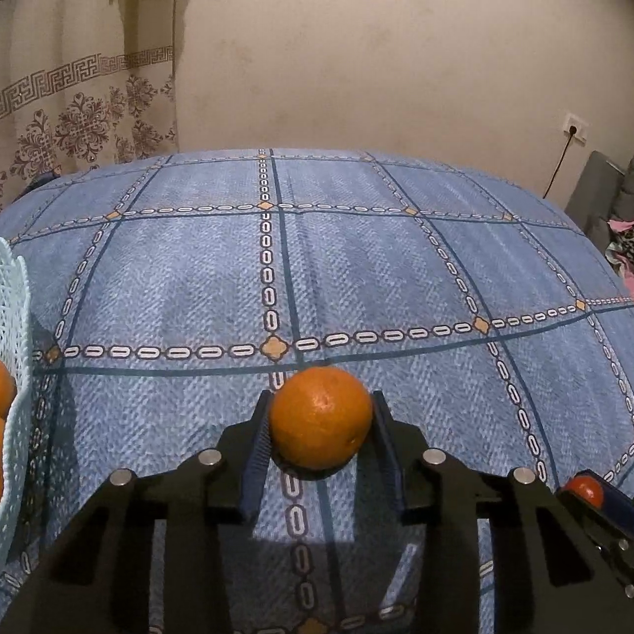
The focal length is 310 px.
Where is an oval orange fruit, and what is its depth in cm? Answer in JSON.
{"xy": [321, 411], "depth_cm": 9.5}
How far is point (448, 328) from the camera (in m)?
0.17
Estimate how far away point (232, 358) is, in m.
0.14
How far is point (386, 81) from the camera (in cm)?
71.4
